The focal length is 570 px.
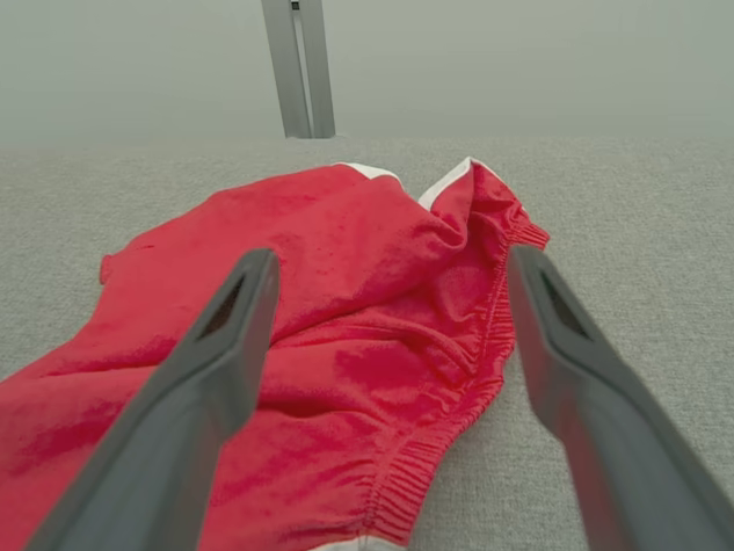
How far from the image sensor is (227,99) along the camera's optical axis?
80.8 cm

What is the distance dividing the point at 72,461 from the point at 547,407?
200 millimetres

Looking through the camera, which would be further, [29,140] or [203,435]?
[29,140]

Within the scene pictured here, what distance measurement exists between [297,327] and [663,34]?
0.67 metres

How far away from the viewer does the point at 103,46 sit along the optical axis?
78.4 centimetres

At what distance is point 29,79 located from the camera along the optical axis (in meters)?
0.83

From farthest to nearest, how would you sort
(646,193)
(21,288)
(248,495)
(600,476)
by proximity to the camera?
(646,193) → (21,288) → (248,495) → (600,476)

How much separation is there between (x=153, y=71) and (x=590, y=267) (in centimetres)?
70.9

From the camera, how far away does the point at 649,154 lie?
42.4 centimetres

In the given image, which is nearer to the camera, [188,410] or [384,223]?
[188,410]

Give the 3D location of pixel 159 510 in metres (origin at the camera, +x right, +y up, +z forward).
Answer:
(-0.023, -0.026, 0.065)

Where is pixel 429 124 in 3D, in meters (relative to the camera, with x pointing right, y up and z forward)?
(0.089, 0.212, 0.792)

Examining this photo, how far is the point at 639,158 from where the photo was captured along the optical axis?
421mm

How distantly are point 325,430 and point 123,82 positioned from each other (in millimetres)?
764

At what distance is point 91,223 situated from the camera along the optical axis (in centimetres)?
38.4

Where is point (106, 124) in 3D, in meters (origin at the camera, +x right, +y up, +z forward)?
(-0.399, 0.230, 0.858)

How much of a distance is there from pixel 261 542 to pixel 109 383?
0.09m

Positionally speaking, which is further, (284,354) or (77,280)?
(77,280)

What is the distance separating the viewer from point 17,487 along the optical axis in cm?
21.9

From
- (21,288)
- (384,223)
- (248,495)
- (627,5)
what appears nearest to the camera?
(248,495)

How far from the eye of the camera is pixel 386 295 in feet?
0.82

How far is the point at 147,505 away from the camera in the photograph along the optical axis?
0.06 meters

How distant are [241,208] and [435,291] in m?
0.12
